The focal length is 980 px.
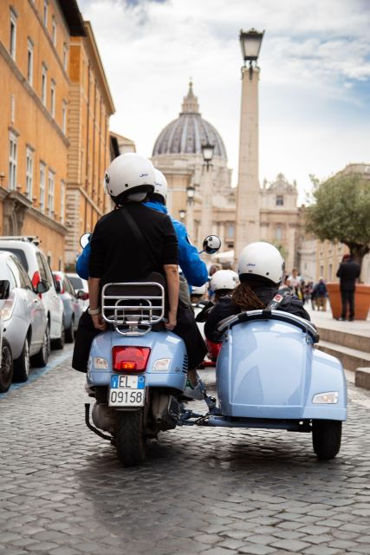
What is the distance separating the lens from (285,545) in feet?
13.4

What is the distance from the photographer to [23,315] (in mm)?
10883

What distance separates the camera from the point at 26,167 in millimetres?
31188

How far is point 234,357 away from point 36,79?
28.0 m

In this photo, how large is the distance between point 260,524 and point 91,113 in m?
48.4

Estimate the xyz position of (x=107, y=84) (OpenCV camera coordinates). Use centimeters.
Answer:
(-475, -1175, 6003)

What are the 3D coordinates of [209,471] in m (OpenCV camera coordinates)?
(0.14, 1.11, 5.65)

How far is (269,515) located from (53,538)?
41.2 inches

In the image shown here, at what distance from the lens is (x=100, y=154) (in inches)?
2352

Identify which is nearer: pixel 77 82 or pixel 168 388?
pixel 168 388

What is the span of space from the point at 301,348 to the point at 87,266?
140cm

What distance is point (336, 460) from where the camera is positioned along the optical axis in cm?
604

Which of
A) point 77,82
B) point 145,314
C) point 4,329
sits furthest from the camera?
point 77,82

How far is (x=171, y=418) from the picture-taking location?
5.68 m

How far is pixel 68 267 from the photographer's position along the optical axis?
4409cm

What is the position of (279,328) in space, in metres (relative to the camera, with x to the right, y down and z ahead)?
(0.57, 0.31, 5.96)

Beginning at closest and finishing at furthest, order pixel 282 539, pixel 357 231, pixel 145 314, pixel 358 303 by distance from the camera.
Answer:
1. pixel 282 539
2. pixel 145 314
3. pixel 358 303
4. pixel 357 231

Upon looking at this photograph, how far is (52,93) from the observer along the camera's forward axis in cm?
3703

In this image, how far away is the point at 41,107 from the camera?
33344mm

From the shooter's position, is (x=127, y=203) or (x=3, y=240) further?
(x=3, y=240)

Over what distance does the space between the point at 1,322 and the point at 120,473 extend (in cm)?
432

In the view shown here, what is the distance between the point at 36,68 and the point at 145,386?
28398 mm

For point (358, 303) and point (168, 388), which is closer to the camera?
point (168, 388)
